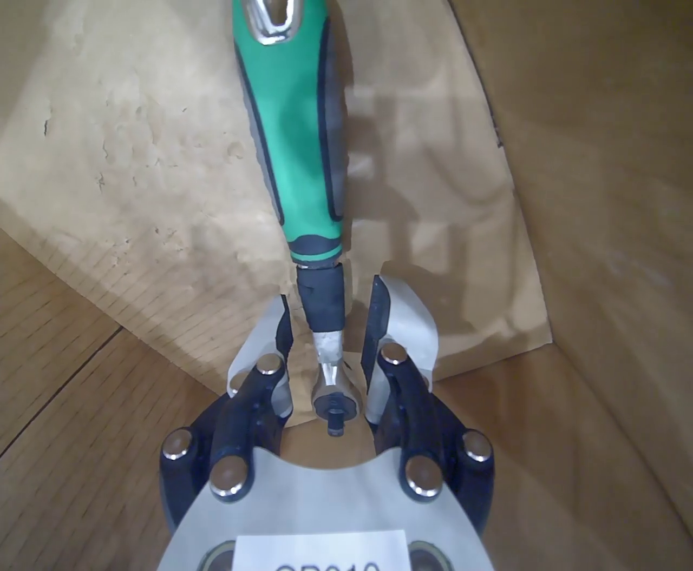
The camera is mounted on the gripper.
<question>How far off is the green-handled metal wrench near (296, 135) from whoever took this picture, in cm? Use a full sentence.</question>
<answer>The depth of the green-handled metal wrench near (296, 135) is 7.8 centimetres.</answer>
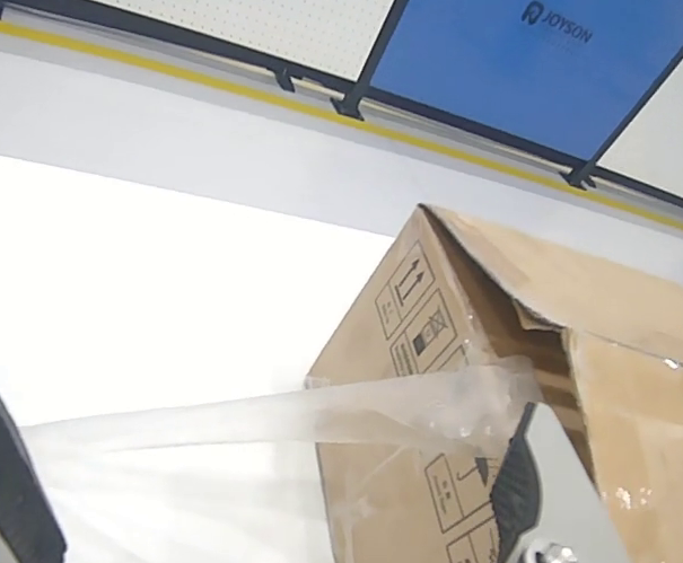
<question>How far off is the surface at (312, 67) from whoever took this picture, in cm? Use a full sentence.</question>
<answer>The depth of the surface at (312, 67) is 244.8 centimetres.</answer>
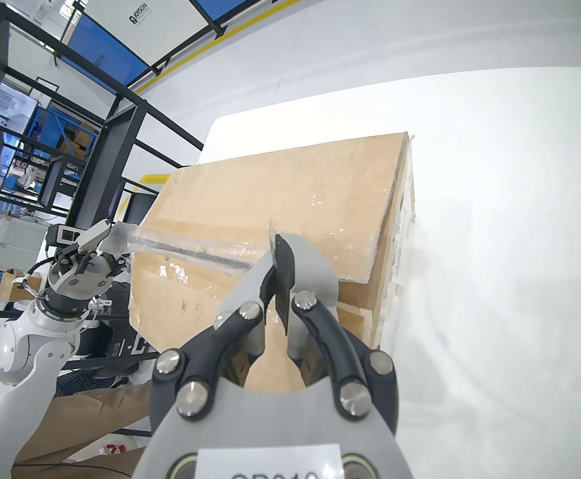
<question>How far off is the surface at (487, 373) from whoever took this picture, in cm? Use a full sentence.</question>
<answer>The depth of the surface at (487, 373) is 20.9 centimetres.</answer>
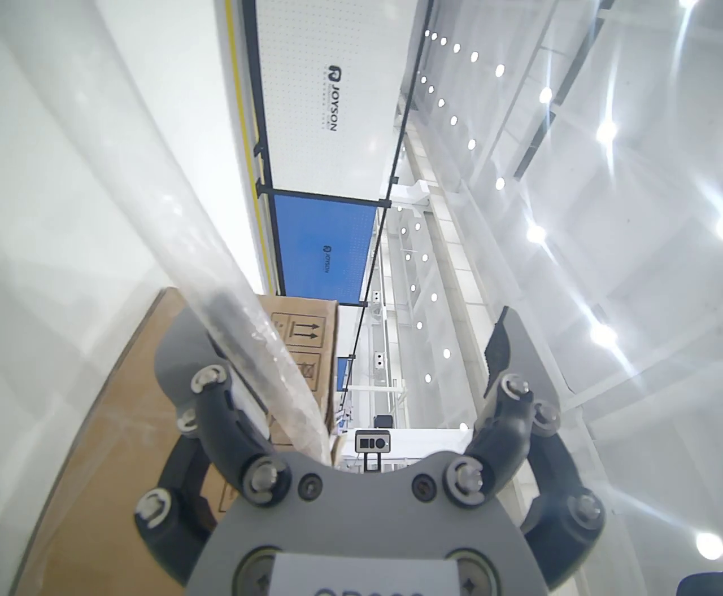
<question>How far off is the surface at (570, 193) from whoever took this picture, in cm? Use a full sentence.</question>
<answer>The depth of the surface at (570, 193) is 443.1 centimetres.</answer>
